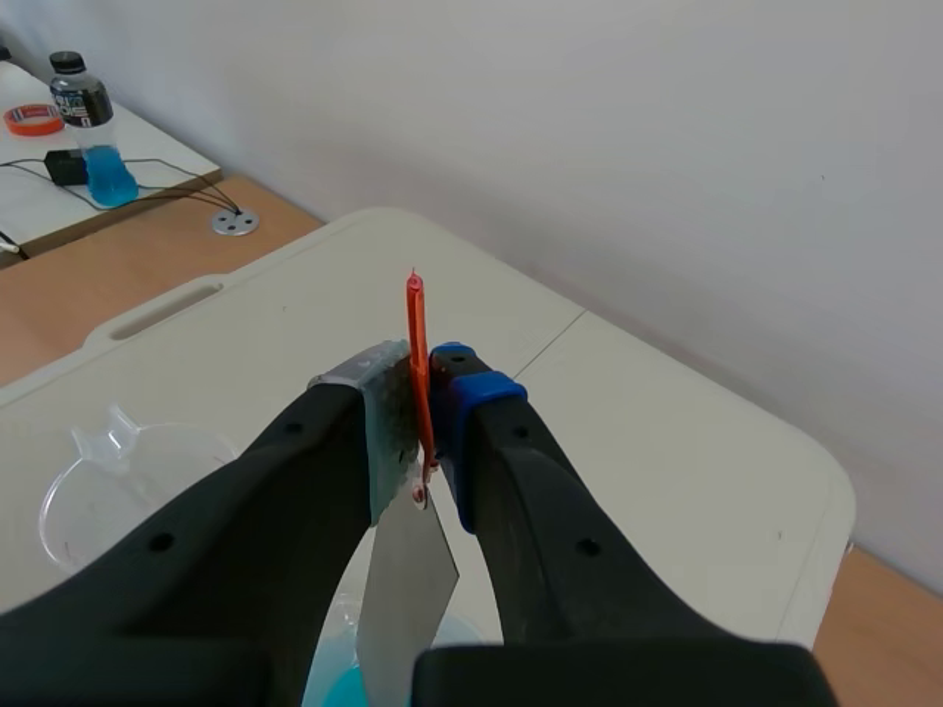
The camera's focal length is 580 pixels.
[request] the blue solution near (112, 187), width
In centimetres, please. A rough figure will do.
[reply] 6 centimetres.
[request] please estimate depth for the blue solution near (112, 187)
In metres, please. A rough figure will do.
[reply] 0.92 metres.
